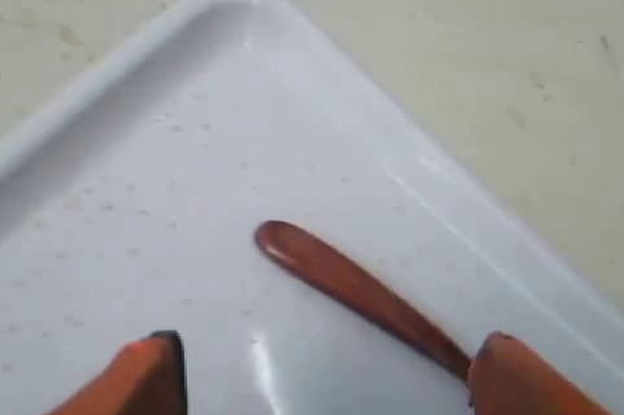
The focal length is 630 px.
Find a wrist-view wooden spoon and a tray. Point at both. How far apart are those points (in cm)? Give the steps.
Wrist-view wooden spoon: pixel (286, 244), depth ≈ 18.9 cm
Tray: pixel (97, 231), depth ≈ 17.7 cm
Difference across the image ≈ 5.2 cm
Depth difference = 18.9 − 17.7 = 1.2 cm
Straight-line distance = √(difference across the image² + depth difference²) = √(5.2² + 1.2²) = 5.3 cm
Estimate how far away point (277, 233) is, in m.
0.190
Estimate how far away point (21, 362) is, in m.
0.162
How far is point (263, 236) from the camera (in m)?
0.190
